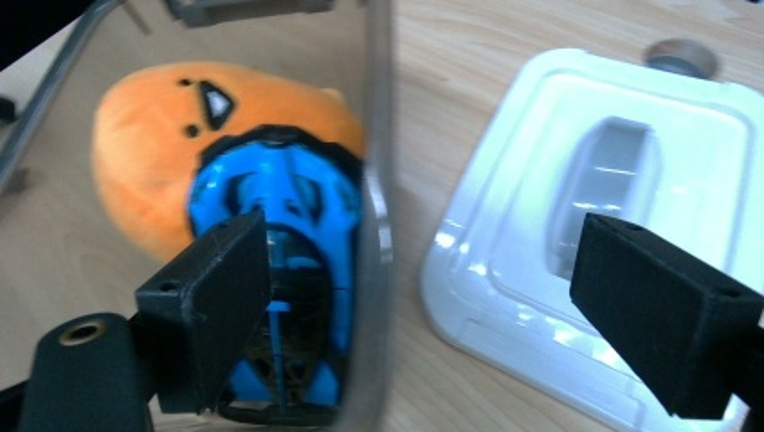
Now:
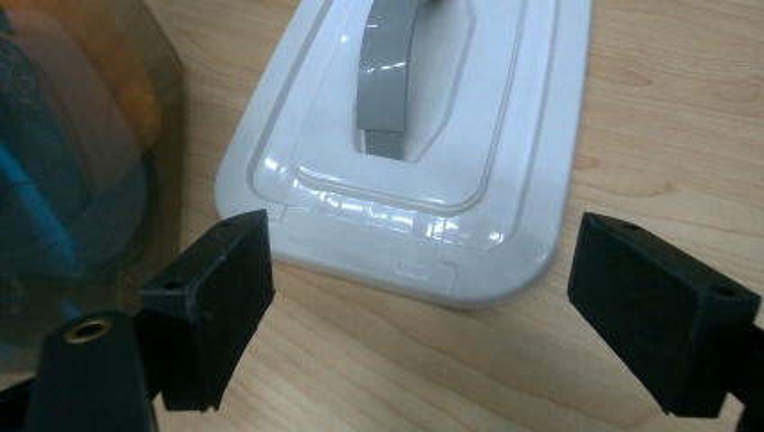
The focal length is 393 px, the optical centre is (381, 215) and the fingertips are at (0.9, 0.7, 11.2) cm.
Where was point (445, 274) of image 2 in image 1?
[632, 408]
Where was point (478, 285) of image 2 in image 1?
[666, 428]
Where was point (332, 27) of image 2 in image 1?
[525, 143]
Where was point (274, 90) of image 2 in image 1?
[473, 195]
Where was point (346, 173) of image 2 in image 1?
[539, 291]
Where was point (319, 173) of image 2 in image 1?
[513, 285]
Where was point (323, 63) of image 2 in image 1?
[517, 173]
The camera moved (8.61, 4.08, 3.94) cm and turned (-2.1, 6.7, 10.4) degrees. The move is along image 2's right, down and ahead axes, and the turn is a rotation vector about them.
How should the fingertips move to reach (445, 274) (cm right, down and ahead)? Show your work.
In image 1: (632, 408)
Lens distortion: small
Without the rotation = (632, 408) rotated by (2.1, -6.7, -10.4) degrees = (595, 338)
Disparity in x = 595 - 445 = 150 px
Pixels from centre = 595 - 381 = 214 px
Depth = (focal length * move right - pixels from centre * move ahead) / disparity = (393 * 8.61 - 214 * 3.94) / 150 = (3383.73 - 843.16) / 150 = 2540.57 / 150 = 16.9 cm
Right of the camera = (x - centre x) * depth / focal length = (445 - 381) * 16.9 / 393 = 2.8 cm
Down from the camera = (y - centre y) * depth / focal length = (274 - 215) * 16.9 / 393 = 2.5 cm
Offset = (right, down, depth) - fingertips = (2.8, 2.5, 16.9) - (0.9, 0.7, 11.2) = (1.9, 1.8, 5.7) cm
Between the fingers? no
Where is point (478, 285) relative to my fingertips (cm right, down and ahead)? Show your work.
In image 1: (666, 428)
Lens distortion: small
Without the rotation = (666, 428) rotated by (2.1, -6.7, -10.4) degrees = (626, 349)
Disparity in x = 626 - 478 = 148 px
Pixels from centre = 626 - 381 = 245 px
Depth = (focal length * move right - pixels from centre * move ahead) / disparity = (393 * 8.61 - 245 * 3.94) / 148 = (3383.73 - 965.3) / 148 = 2418.43 / 148 = 16.3 cm
Right of the camera = (x - centre x) * depth / focal length = (478 - 381) * 16.3 / 393 = 4.0 cm
Down from the camera = (y - centre y) * depth / focal length = (285 - 215) * 16.3 / 393 = 2.9 cm
Offset = (right, down, depth) - fingertips = (4.0, 2.9, 16.3) - (0.9, 0.7, 11.2) = (3.1, 2.2, 5.1) cm
Between the fingers? no
